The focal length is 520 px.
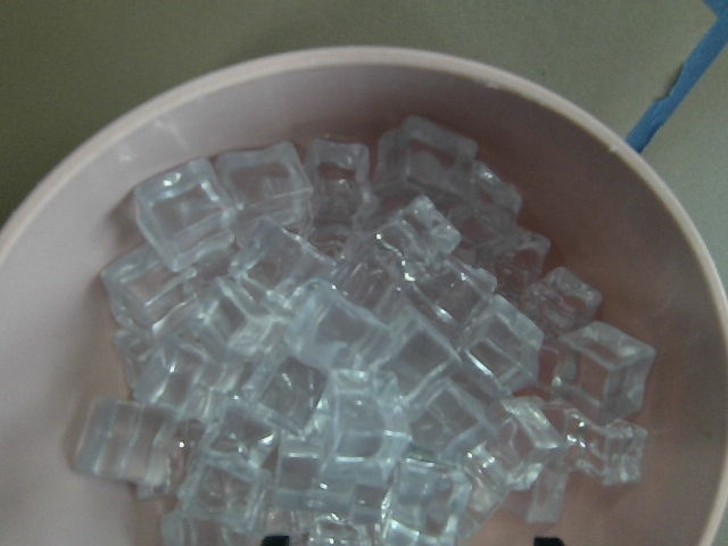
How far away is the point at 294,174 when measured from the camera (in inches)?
6.49

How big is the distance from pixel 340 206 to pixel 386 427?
0.07m

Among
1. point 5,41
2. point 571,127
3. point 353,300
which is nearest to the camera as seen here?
point 571,127

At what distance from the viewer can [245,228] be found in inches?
6.39

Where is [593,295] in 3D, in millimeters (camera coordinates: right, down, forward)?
(76, 8, 173)

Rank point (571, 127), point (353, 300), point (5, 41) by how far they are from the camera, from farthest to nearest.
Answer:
point (5, 41) → point (353, 300) → point (571, 127)

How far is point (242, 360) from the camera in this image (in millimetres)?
167

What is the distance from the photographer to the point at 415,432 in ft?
0.56

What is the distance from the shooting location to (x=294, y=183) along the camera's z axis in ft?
0.54

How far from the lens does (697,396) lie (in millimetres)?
148

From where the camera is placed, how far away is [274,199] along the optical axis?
0.16 m

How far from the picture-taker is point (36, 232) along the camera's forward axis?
0.12 m

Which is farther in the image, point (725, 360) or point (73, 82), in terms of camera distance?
point (73, 82)

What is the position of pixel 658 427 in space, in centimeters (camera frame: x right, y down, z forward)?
(9.2, 4.9, 16.3)

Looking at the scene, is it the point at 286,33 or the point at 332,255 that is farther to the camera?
the point at 286,33

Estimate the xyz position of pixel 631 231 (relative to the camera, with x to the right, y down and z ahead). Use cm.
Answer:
(7.3, -1.1, 14.3)

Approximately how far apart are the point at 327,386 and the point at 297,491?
0.118 feet

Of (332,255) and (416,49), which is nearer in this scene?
(332,255)

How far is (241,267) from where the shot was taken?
16.4cm

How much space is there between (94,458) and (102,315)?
0.149 ft

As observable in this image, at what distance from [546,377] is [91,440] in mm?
151

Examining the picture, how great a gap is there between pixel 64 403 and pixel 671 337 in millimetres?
184

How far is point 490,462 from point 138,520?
0.403 feet
